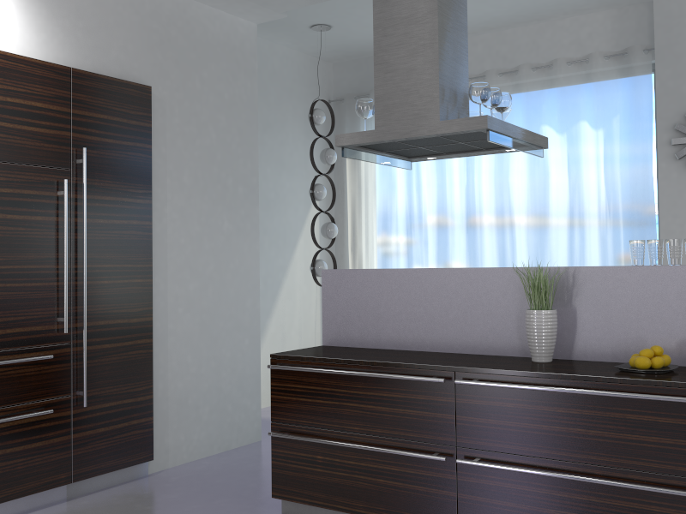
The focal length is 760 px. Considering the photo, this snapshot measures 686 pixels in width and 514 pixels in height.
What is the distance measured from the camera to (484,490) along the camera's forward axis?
3382mm

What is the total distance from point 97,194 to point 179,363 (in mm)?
1297

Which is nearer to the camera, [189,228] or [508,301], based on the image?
[508,301]

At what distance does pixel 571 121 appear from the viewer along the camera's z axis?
660 centimetres

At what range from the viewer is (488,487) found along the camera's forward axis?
3.37 metres

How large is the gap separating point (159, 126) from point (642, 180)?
3895 mm

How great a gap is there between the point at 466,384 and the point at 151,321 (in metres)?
2.34

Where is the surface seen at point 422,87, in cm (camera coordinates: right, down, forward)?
(44, -94, 417)

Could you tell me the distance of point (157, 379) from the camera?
197 inches

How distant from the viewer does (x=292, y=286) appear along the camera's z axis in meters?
7.55

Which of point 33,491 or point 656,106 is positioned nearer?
point 33,491

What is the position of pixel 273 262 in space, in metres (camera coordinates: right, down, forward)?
(-0.66, 0.05, 7.32)

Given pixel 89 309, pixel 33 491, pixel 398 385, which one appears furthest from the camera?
pixel 89 309

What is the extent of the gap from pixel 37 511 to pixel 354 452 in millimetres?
1846

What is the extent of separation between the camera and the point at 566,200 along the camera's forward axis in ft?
21.6

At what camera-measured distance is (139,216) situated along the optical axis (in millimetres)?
4829

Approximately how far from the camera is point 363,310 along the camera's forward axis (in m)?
4.32

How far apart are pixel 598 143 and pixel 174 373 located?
13.0 feet

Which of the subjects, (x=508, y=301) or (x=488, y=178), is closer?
(x=508, y=301)

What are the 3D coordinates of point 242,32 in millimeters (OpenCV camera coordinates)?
(-761, -1702, 5727)

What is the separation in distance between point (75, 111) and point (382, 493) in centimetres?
276

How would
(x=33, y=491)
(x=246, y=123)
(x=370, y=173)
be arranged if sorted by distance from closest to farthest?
1. (x=33, y=491)
2. (x=246, y=123)
3. (x=370, y=173)

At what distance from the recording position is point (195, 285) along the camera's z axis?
5297 mm
